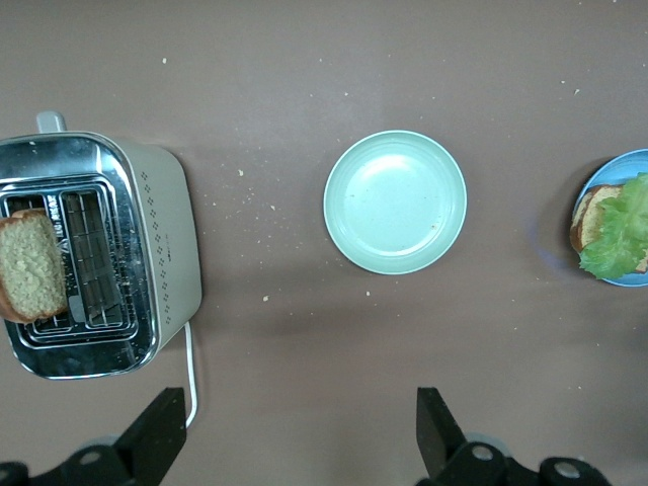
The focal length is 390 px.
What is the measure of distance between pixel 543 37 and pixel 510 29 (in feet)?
0.153

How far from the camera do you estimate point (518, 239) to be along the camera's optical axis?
0.577 metres

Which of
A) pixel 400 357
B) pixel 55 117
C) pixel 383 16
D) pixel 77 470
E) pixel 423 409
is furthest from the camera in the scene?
pixel 400 357

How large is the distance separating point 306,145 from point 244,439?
465mm

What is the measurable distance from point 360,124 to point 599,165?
1.154 ft

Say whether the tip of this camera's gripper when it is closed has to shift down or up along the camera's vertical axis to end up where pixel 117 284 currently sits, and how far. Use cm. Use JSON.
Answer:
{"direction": "up", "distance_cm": 2.6}

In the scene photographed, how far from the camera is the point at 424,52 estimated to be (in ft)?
1.735

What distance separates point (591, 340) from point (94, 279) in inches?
27.20

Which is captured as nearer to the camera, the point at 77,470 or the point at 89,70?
the point at 77,470

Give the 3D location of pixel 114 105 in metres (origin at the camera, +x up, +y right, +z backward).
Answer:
(0.193, -0.289, -0.529)

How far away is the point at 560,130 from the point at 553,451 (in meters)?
0.510

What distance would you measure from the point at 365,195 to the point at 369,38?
210mm

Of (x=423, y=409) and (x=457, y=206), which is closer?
(x=423, y=409)

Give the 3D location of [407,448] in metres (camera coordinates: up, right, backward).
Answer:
(-0.324, 0.130, -0.630)

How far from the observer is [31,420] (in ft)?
1.976

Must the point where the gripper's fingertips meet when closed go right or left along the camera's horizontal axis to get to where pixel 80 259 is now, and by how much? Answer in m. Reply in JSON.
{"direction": "left", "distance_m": 0.235}

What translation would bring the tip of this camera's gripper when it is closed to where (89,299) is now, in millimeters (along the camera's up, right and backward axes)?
(10, -228, -227)

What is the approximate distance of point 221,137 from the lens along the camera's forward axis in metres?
0.540

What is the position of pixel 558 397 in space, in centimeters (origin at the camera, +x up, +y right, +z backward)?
(-24.0, 37.0, -62.2)

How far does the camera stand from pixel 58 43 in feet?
1.686

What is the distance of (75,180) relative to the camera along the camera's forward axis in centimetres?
36.8

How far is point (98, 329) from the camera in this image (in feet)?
1.291

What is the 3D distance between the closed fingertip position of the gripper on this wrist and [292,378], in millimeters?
463

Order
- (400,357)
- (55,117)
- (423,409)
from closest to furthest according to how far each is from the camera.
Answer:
(423,409)
(55,117)
(400,357)

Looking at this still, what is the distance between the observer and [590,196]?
0.528m

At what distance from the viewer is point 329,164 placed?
551 mm
